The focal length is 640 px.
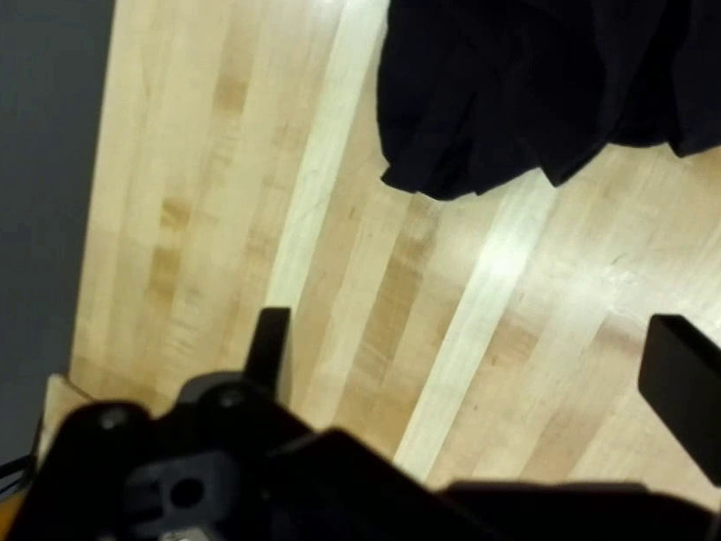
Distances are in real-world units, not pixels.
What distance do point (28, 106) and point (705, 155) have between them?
1890mm

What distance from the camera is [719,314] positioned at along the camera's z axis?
0.347 metres

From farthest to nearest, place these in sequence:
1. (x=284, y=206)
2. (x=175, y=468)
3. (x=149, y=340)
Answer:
(x=149, y=340) → (x=284, y=206) → (x=175, y=468)

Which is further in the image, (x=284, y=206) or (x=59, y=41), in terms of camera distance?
(x=59, y=41)

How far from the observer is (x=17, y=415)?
2.228 m

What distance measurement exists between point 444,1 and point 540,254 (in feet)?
0.507

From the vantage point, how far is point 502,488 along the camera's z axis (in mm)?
98

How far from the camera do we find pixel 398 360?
447mm

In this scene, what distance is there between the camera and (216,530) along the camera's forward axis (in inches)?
4.43

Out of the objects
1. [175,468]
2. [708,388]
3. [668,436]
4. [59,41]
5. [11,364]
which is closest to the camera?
[175,468]

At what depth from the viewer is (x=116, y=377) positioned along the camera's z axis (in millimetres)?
588

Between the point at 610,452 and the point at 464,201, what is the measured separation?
0.179 m

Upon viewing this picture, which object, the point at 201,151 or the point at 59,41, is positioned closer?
the point at 201,151

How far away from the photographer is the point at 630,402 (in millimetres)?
382

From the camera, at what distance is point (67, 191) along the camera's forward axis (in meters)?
1.817

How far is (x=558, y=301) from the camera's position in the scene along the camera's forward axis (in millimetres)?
385

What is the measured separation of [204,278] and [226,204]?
0.220ft

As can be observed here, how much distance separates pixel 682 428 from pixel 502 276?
0.834ft

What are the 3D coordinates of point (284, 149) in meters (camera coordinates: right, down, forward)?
(-0.052, -0.083, 0.441)

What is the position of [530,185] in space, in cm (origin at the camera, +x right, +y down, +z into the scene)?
(9.8, -4.9, 37.3)

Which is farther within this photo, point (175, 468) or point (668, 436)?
point (668, 436)

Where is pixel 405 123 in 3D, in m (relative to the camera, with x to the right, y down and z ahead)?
(0.026, -0.088, 0.381)

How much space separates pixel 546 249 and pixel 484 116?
0.288 feet
